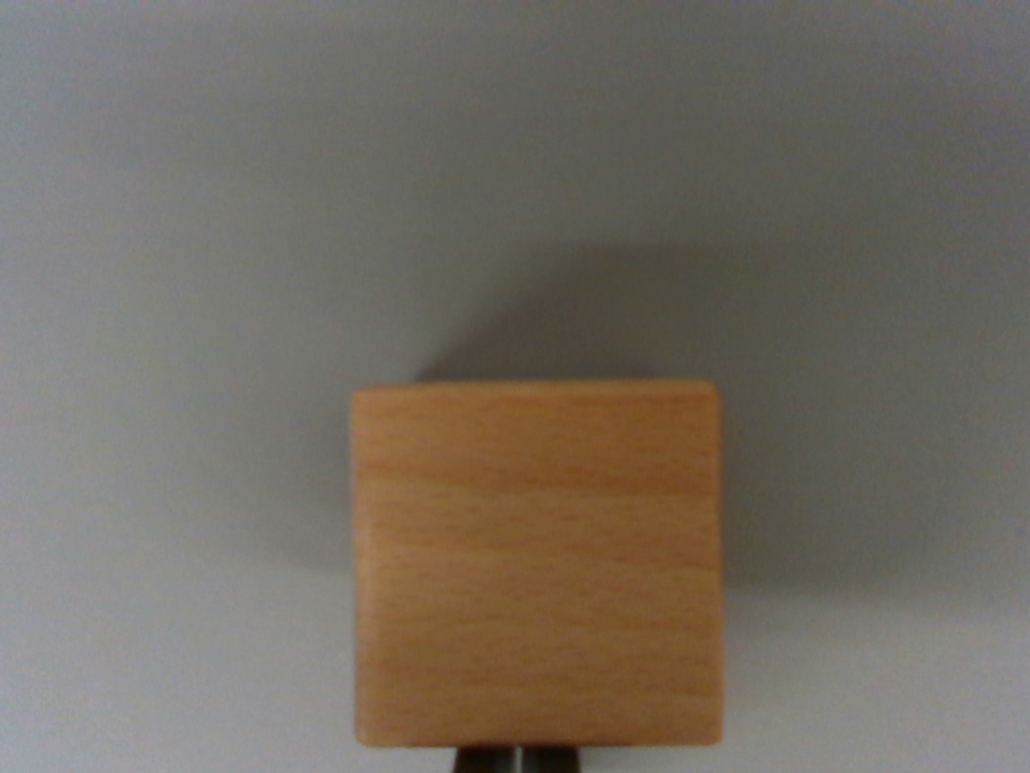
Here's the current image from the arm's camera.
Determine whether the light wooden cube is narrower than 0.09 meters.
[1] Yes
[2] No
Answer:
1
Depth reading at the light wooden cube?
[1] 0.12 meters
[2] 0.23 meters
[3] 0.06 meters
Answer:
1
